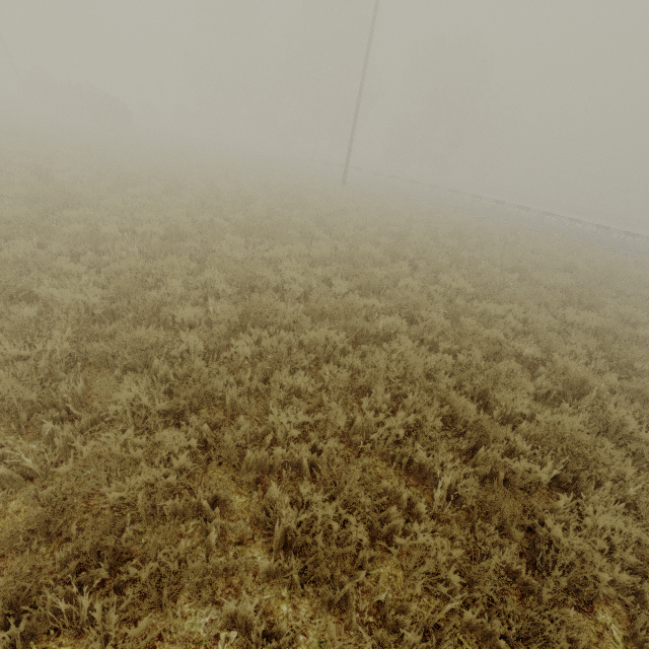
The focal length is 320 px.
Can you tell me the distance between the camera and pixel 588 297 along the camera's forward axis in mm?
9812

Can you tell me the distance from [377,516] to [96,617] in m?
2.18

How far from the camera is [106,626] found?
214 centimetres

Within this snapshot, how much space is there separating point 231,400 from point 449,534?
9.31 ft

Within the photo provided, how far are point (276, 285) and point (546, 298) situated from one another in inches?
298

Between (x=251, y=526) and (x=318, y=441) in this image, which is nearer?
(x=251, y=526)

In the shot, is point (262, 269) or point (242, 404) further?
point (262, 269)

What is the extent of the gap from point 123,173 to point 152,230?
25.4 ft

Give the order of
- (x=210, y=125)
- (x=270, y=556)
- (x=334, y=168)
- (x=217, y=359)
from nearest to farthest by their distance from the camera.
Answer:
(x=270, y=556) < (x=217, y=359) < (x=334, y=168) < (x=210, y=125)

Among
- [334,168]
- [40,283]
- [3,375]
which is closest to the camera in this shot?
[3,375]

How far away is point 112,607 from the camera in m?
2.17

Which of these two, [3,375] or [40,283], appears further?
[40,283]

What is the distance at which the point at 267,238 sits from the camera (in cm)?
1002

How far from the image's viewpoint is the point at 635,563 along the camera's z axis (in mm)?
3172

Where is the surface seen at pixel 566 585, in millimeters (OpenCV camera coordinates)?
(2186, 2361, 2934)

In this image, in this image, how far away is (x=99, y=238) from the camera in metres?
6.96

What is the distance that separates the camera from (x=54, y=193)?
925 centimetres

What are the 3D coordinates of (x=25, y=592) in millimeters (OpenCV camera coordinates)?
(-2073, 1861, 2252)

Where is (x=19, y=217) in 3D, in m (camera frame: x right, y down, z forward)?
(-6.99, -2.45, 7.44)
